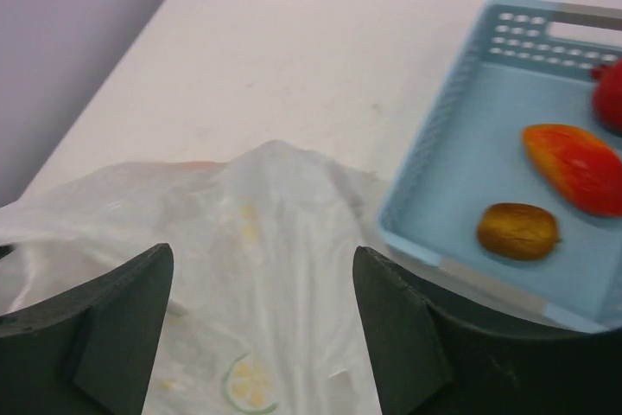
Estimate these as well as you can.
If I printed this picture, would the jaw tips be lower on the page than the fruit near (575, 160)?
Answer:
yes
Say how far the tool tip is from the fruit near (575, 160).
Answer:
approx 0.349 m
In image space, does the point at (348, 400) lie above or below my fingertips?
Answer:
below
